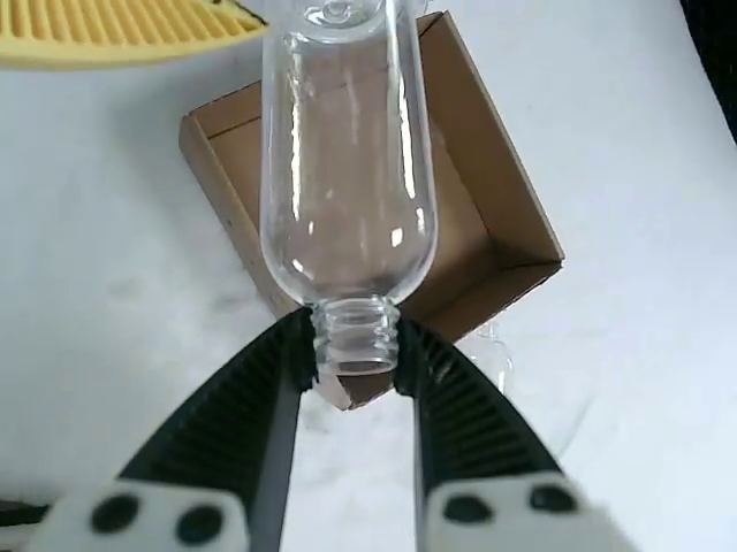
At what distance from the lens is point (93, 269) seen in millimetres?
261

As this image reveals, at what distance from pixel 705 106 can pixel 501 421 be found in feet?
1.549

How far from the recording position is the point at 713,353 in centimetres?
41.1

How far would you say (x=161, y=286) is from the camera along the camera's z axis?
0.891 feet

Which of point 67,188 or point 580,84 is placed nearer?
point 67,188

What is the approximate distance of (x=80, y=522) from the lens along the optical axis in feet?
0.232

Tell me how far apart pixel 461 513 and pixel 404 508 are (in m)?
0.252

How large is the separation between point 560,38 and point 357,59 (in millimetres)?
319

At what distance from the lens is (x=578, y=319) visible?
0.368m

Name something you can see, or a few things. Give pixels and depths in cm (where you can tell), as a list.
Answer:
- cardboard box (489, 220): 32.7 cm
- clear bottle (347, 173)

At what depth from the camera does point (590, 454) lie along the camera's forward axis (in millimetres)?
356

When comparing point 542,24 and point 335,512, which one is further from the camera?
point 542,24

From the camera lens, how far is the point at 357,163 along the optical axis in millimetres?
143

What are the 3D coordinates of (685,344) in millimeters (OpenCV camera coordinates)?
(247, 58, 402)

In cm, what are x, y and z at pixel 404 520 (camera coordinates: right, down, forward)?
(2.5, 14.5, 30.4)

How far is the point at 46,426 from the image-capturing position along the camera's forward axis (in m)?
0.245

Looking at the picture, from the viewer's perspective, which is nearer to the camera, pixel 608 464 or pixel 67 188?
pixel 67 188

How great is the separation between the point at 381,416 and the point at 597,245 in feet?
0.673
